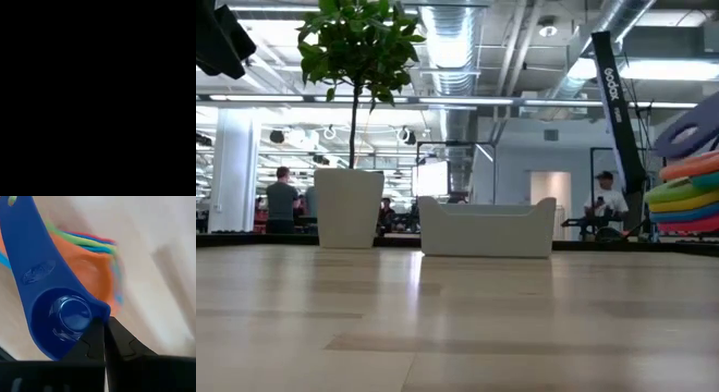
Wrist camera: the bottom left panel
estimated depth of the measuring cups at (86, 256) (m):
0.193
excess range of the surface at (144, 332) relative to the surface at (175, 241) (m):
0.036
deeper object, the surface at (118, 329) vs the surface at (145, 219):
surface at (145, 219)
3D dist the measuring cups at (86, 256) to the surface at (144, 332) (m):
0.150
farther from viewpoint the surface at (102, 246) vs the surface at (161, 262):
surface at (161, 262)
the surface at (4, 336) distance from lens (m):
0.216
